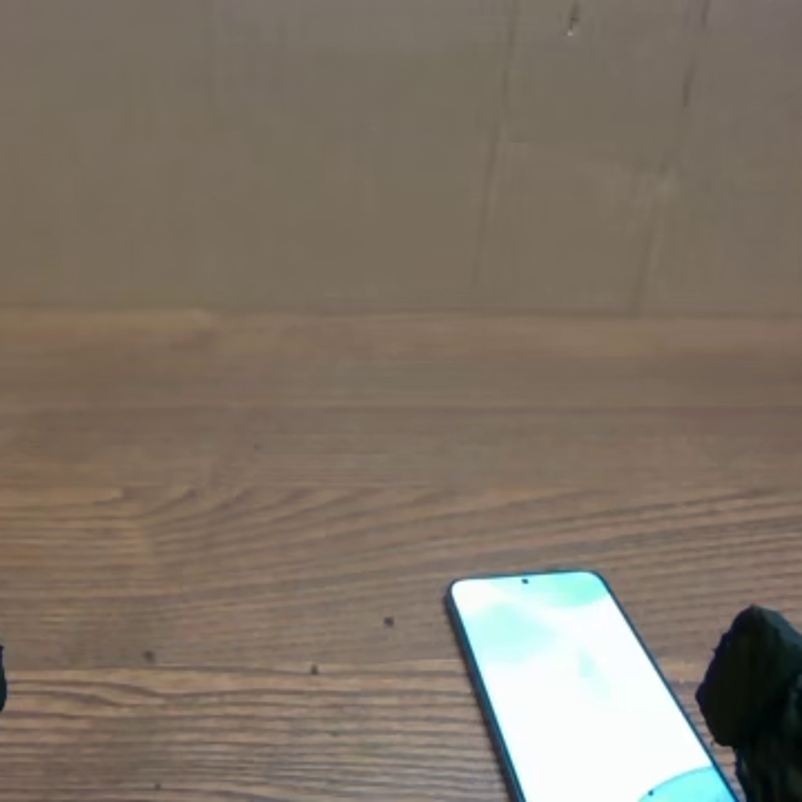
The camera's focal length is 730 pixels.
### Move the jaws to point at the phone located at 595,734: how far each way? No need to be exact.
right: 101 millimeters, down: 156 millimeters

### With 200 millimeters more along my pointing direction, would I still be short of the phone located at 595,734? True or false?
false

